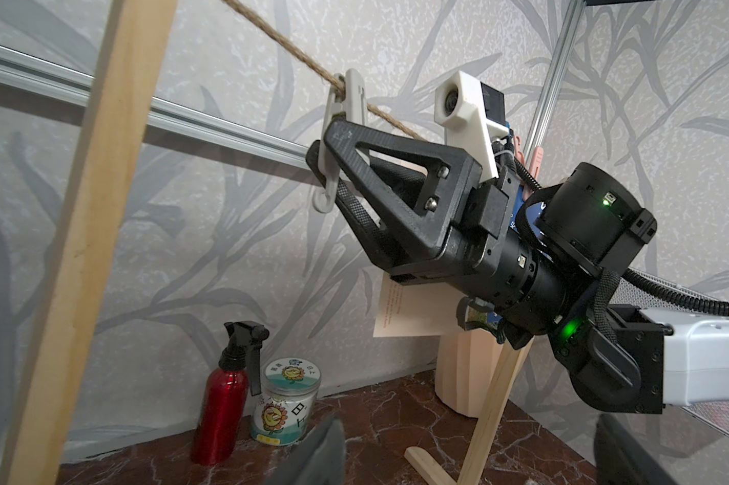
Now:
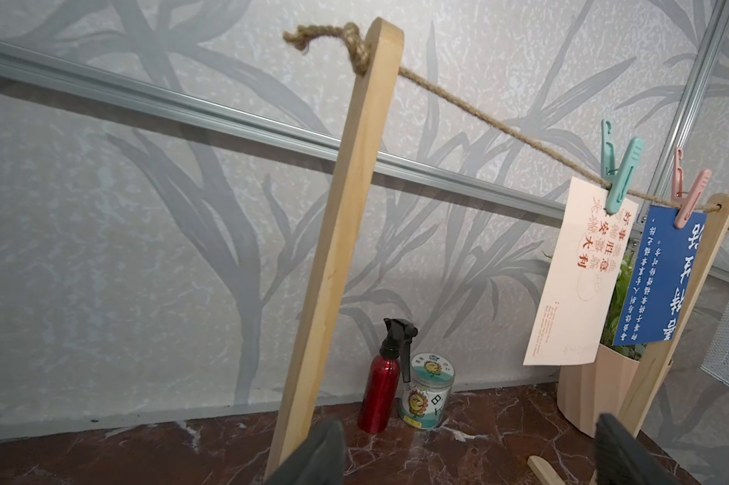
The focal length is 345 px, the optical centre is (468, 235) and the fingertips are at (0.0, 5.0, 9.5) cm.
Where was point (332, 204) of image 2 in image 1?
[82, 149]
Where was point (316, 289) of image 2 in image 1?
[54, 273]
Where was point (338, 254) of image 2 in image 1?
[92, 219]
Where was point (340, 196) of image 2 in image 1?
[91, 134]
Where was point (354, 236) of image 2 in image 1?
[124, 196]
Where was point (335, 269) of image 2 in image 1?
[88, 242]
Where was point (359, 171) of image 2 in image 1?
[124, 100]
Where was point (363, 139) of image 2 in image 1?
[128, 54]
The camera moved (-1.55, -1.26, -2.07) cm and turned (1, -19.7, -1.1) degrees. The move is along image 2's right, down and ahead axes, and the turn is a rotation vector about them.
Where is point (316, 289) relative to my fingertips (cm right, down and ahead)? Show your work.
In image 1: (54, 273)
Lens distortion: small
With the camera's turn undone = (54, 273) rotated by (-1, 19.7, 1.1) degrees = (264, 264)
Shift in x = 264 - 316 = -52 px
Pixels from centre = 264 - 468 = -204 px
Depth = (focal length * move right - pixels from centre * move ahead) / shift = (345 * (-1.55) - (-204) * (-2.07)) / (-52) = (-534.75 - 422.28) / (-52) = -957.03 / (-52) = 18.4 cm
Right of the camera ≈ -8.1 cm
Down from the camera ≈ 2.7 cm
Offset = (right, down, depth) - fingertips = (-8.1, 2.7, 18.4) - (0.0, 5.0, 9.5) = (-8.1, -2.3, 8.9) cm
Between the fingers? no
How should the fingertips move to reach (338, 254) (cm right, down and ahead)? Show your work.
In image 1: (92, 219)
Lens distortion: small
With the camera's turn undone = (92, 219) rotated by (-1, 19.7, 1.1) degrees = (287, 224)
Shift in x = 287 - 338 = -51 px
Pixels from centre = 287 - 468 = -181 px
Depth = (focal length * move right - pixels from centre * move ahead) / shift = (345 * (-1.55) - (-181) * (-2.07)) / (-51) = (-534.75 - 374.67) / (-51) = -909.42 / (-51) = 17.8 cm
Right of the camera = (x - centre x) * depth / focal length = (338 - 468) * 17.8 / 345 = -6.7 cm
Down from the camera = (y - centre y) * depth / focal length = (254 - 235) * 17.8 / 345 = 1.0 cm
Offset = (right, down, depth) - fingertips = (-6.7, 1.0, 17.8) - (0.0, 5.0, 9.5) = (-6.7, -4.0, 8.3) cm
Between the fingers? no
